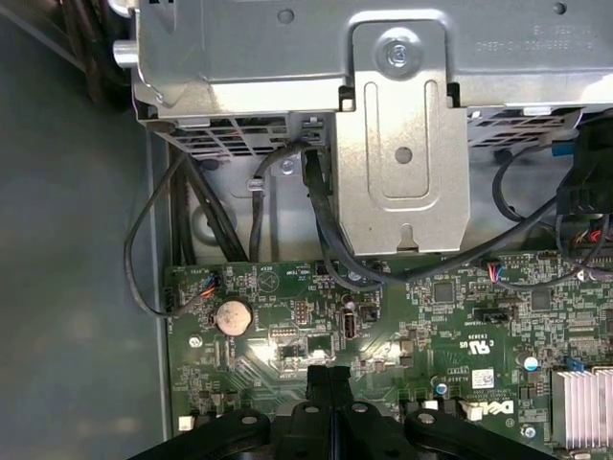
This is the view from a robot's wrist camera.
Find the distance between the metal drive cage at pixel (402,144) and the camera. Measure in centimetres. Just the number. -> 13.8
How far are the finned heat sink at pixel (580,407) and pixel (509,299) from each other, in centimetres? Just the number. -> 7.4
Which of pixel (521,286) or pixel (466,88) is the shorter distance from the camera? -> pixel (466,88)
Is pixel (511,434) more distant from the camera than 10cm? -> Yes.
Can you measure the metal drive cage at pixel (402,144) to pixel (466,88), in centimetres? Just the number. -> 3.2
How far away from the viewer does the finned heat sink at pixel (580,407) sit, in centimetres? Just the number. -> 21.7
